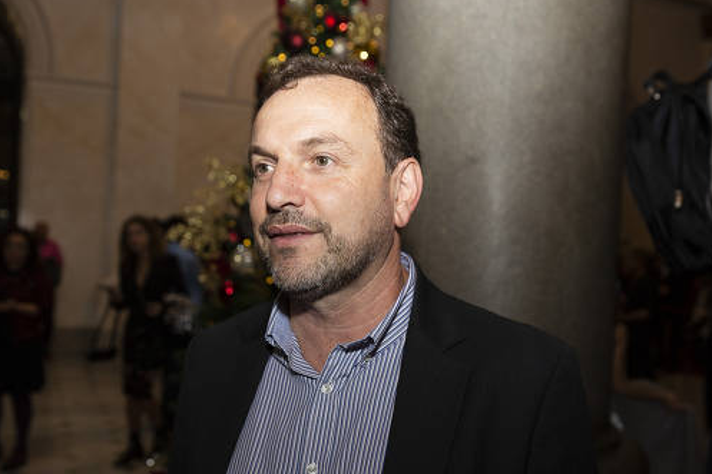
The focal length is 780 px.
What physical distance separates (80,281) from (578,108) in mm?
10149

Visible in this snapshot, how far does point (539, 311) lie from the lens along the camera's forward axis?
8.21 feet

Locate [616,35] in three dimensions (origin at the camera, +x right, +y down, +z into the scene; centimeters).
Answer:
(87, -67, 265)

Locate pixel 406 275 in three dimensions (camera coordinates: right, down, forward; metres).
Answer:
(0.11, 0.09, 1.72)

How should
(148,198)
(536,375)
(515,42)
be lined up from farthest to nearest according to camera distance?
(148,198), (515,42), (536,375)

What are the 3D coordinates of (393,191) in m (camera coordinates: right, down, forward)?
(0.08, -0.09, 1.61)

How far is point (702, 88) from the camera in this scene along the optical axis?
8.56 feet

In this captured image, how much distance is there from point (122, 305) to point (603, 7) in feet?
15.3

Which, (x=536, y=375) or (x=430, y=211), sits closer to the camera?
(x=536, y=375)

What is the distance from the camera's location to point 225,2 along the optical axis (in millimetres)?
12280

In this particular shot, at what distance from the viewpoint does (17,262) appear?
230 inches

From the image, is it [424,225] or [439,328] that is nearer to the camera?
[439,328]

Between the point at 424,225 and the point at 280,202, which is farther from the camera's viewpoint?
the point at 424,225

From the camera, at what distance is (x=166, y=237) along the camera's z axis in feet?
19.9

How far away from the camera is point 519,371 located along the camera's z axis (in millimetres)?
1416

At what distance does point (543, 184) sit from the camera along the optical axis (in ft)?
8.12

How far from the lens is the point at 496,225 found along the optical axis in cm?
246

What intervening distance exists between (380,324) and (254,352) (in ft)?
1.00

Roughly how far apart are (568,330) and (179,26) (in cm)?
1056

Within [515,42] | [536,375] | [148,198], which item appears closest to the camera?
[536,375]

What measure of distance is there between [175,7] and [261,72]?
7618 mm

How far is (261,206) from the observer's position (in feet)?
5.14

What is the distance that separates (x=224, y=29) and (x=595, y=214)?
1062 centimetres
